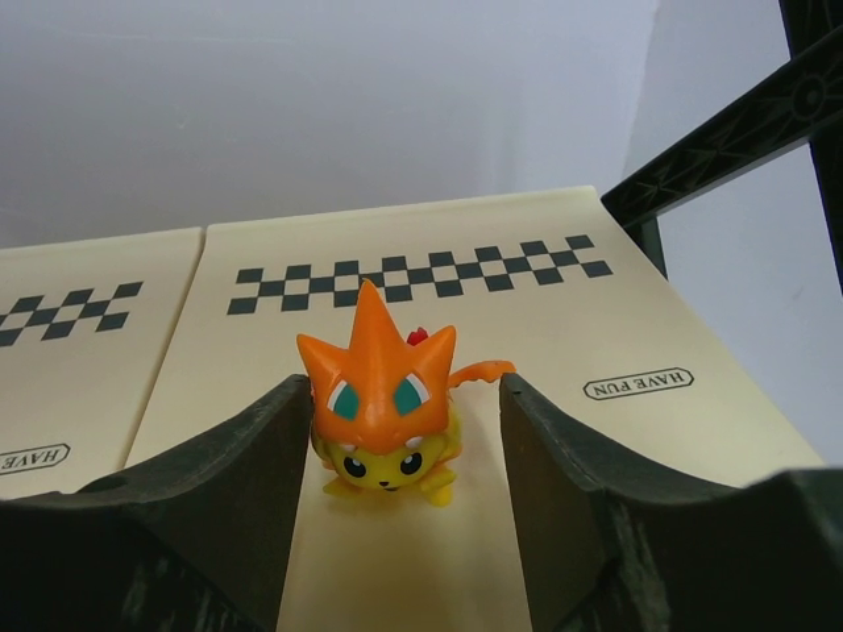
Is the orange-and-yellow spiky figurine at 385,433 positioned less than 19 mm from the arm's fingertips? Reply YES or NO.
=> NO
